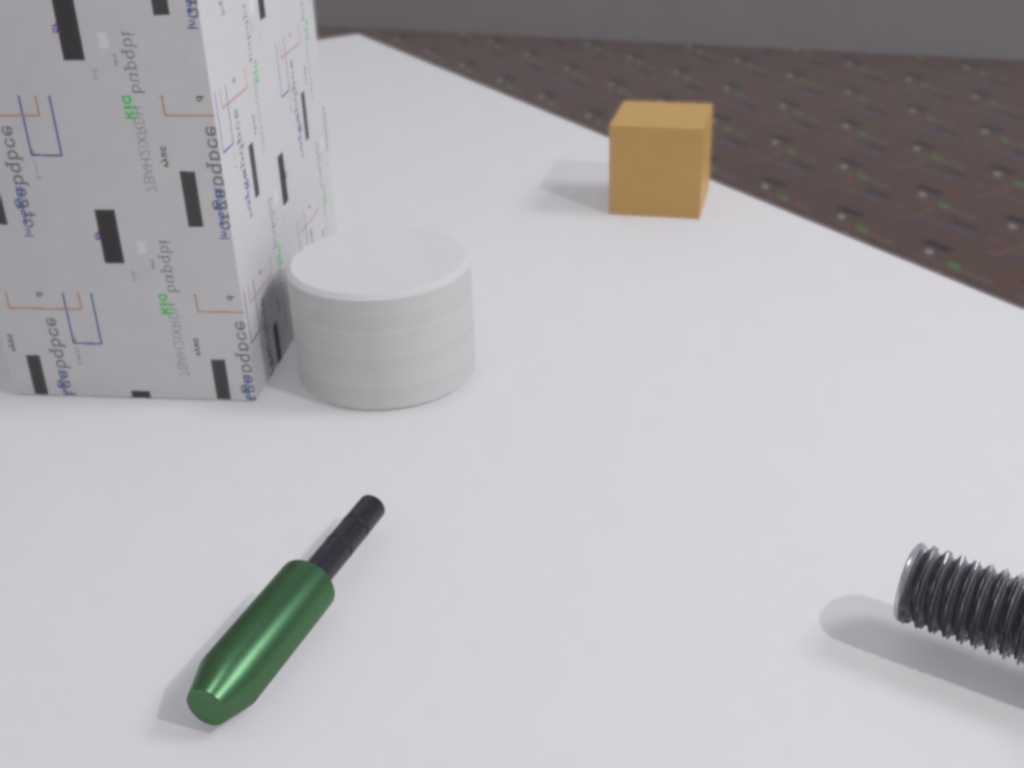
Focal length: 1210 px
Depth reading at the block @ (659, 159)?
That's 42.4 cm.
Taking 40 cm as the threshold, is the plug @ (276, 622) beyond it from the camera? (yes/no)
no
So which is further, pixel (53, 47) or pixel (278, 84)?
Pixel (278, 84) is deeper.
